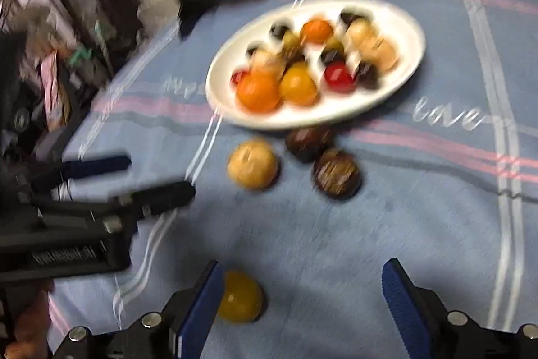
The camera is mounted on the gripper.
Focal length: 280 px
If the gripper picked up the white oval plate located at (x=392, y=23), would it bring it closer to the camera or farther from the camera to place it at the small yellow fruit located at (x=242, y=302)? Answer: closer
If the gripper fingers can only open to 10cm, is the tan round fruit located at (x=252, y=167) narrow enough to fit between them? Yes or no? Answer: yes
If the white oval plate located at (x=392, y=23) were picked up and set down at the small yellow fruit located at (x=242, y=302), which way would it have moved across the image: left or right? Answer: left
